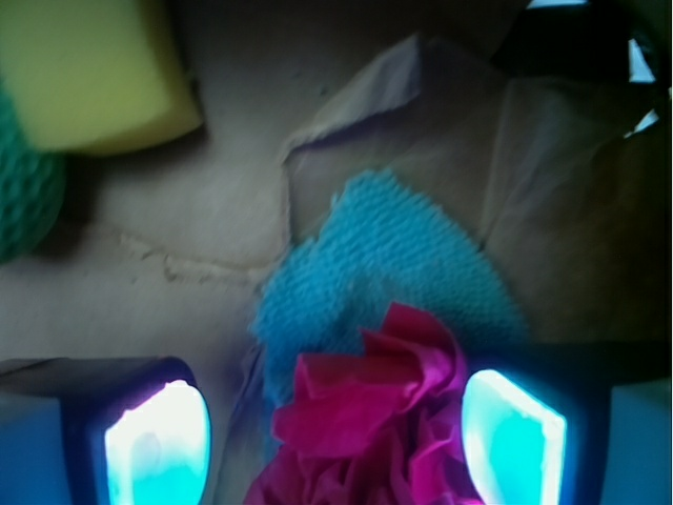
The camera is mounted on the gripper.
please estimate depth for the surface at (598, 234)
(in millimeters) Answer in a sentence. The surface at (598, 234) sits 92 mm from the camera.
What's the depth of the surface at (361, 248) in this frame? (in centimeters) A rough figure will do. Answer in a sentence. From the viewpoint of this photo, the surface at (361, 248) is 9 cm away.
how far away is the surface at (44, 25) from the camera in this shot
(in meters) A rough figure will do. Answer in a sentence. The range from the camera to the surface at (44, 25) is 0.06 m.
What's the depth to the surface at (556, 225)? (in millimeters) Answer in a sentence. The surface at (556, 225) has a depth from the camera of 91 mm.
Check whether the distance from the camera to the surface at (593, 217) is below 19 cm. Yes
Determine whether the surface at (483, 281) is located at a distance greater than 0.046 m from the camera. Yes
